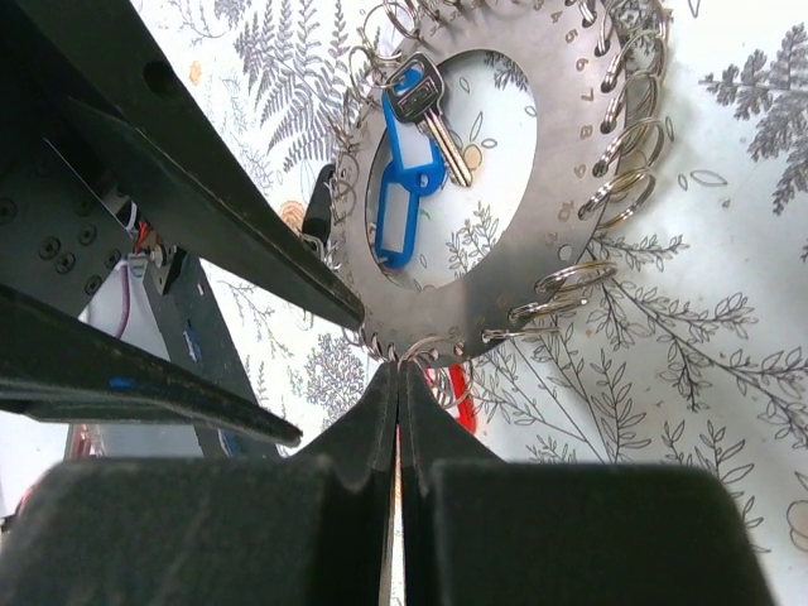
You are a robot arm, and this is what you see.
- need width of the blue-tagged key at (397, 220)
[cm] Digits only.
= 1.8
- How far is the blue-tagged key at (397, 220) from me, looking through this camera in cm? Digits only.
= 21.1
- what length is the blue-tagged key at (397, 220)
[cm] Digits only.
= 3.6
